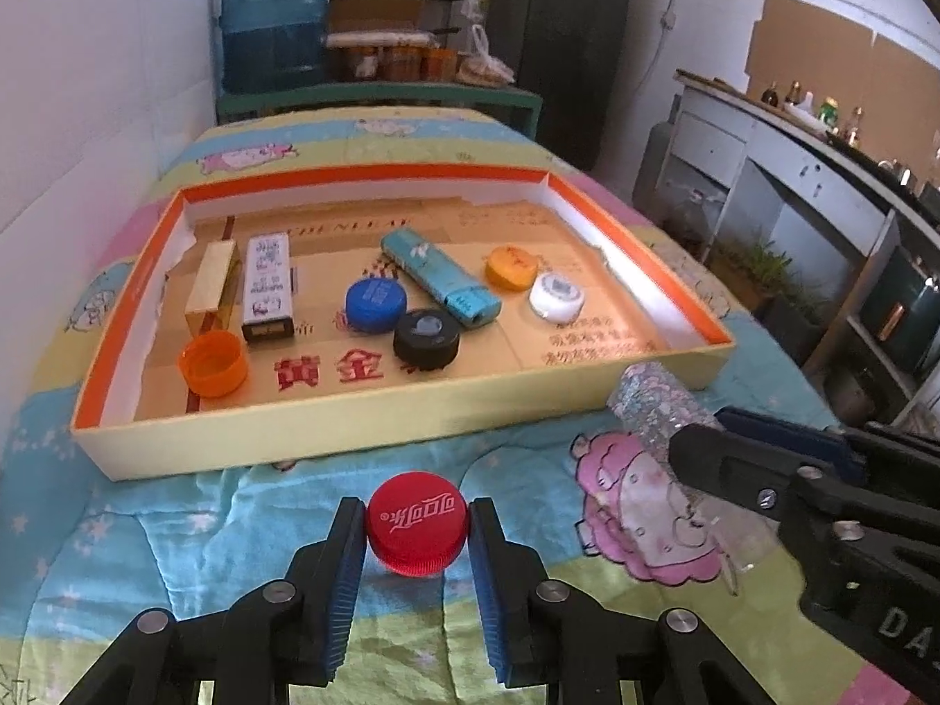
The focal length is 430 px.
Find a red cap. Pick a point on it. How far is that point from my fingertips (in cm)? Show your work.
Where the fingertips would meet: at (419, 510), depth ≈ 13.1 cm
Red cap: at (418, 514), depth ≈ 11.8 cm
Ahead = object depth - fingertip depth = 11.8 - 13.1 = -1.3 cm
Right of the fingertips ≈ 0.0 cm
Down from the fingertips ≈ -0.2 cm
Straight-line distance = √(ahead² + right² + down²) = √((-1.3)² + 0.0² + (-0.2)²) = 1.3 cm
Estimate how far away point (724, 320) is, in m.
0.254
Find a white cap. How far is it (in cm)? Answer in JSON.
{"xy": [556, 298], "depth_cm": 21.5}
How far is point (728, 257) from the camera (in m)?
1.048
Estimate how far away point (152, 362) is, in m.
0.181
